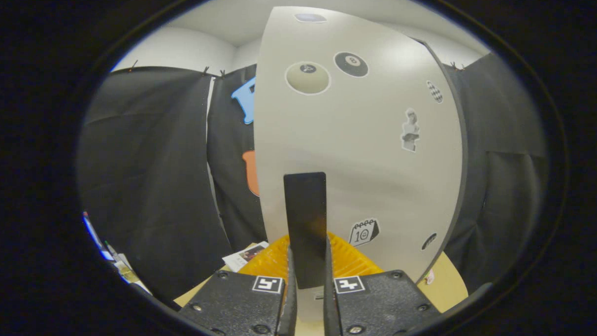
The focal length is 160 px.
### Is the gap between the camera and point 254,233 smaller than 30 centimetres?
No

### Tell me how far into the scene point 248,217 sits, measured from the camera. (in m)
0.859 metres

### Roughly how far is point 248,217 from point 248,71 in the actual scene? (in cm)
104.9 centimetres

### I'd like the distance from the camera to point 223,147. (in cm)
84.0 centimetres

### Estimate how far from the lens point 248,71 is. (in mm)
811 millimetres

